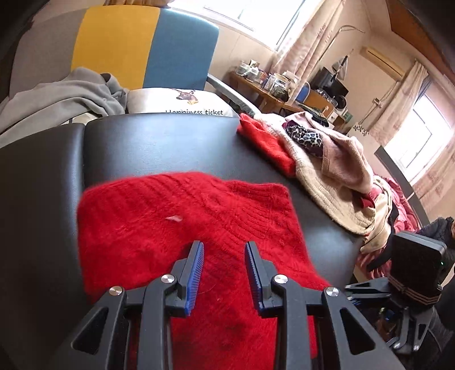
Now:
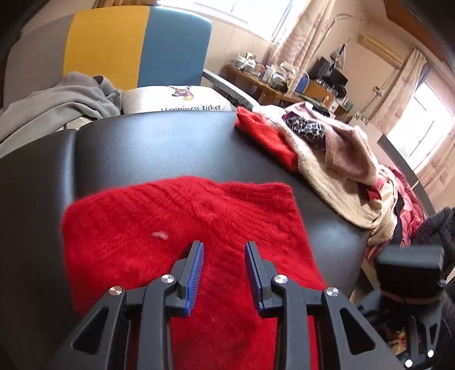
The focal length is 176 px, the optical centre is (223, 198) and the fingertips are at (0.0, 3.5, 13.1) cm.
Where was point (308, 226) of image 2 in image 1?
[304, 228]
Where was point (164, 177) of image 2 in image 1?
[176, 171]
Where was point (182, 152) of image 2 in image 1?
[183, 154]
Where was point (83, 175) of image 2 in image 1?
[91, 171]
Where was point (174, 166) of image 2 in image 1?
[176, 166]
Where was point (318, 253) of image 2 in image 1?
[313, 254]
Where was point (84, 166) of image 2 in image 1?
[92, 161]
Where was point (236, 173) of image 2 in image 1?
[236, 174]
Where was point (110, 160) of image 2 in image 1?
[113, 158]
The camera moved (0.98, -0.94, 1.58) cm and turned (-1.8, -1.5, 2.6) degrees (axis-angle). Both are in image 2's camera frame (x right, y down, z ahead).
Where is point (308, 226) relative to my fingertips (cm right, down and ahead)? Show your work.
Same point in image 1: (304, 228)
Lens distortion: small
With the camera's turn undone = (304, 228) rotated by (1.8, 1.5, -2.6) degrees = (310, 219)
Parallax in y = 219 − 226 = -7 px, too small to triangulate
Depth ≈ 30.3 cm
Right of the camera ≈ 16.3 cm
Down from the camera ≈ 5.3 cm
Offset = (right, down, depth) − fingertips = (16.3, 5.3, 30.3) − (0.0, 3.5, 13.1) = (16.3, 1.8, 17.2) cm
Between the fingers? no
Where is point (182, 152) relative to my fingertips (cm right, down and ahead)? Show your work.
Same point in image 1: (183, 154)
Lens distortion: small
With the camera's turn undone = (183, 154) rotated by (1.8, 1.5, -2.6) degrees = (185, 150)
Parallax in x = 185 − 182 = 3 px, too small to triangulate
Depth ≈ 30.9 cm
Right of the camera ≈ -7.5 cm
Down from the camera ≈ -8.5 cm
Offset = (right, down, depth) − fingertips = (-7.5, -8.5, 30.9) − (0.0, 3.5, 13.1) = (-7.5, -12.0, 17.8) cm
Between the fingers? no
